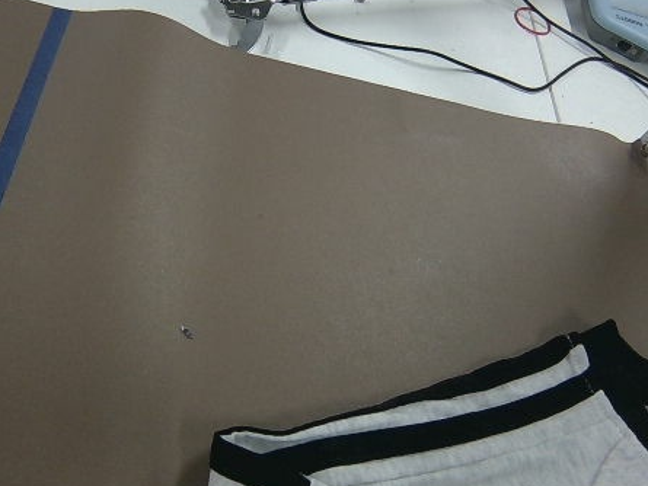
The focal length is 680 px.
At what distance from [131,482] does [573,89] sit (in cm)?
57.0

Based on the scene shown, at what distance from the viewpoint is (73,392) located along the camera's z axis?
0.261 metres

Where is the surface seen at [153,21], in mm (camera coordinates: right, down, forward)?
(-99, -129, 387)

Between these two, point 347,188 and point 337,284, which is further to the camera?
point 347,188

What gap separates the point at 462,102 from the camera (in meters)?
0.605

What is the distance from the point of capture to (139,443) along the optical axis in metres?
0.258

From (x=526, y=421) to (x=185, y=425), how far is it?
0.508 ft

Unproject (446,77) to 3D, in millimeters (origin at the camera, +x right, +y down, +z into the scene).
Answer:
(111, -150, 617)

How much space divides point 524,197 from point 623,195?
0.073 meters

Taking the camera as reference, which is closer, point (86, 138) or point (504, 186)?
point (86, 138)

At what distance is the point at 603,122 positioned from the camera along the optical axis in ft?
2.122

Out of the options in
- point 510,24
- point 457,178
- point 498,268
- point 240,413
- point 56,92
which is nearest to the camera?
point 240,413

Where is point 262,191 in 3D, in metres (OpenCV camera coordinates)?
(-0.031, -0.026, 0.343)

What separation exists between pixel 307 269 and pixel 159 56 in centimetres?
15.2

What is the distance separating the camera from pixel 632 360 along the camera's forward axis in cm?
35.1

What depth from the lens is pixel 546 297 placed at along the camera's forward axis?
1.186ft

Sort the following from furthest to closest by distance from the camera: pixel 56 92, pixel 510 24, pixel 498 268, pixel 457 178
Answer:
1. pixel 510 24
2. pixel 457 178
3. pixel 498 268
4. pixel 56 92

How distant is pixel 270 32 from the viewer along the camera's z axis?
57.8 centimetres

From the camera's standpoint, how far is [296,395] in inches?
11.36

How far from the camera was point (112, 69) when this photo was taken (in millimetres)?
359

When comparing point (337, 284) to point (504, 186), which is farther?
point (504, 186)

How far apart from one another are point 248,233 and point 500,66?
41.7cm

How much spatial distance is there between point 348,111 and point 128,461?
230 mm
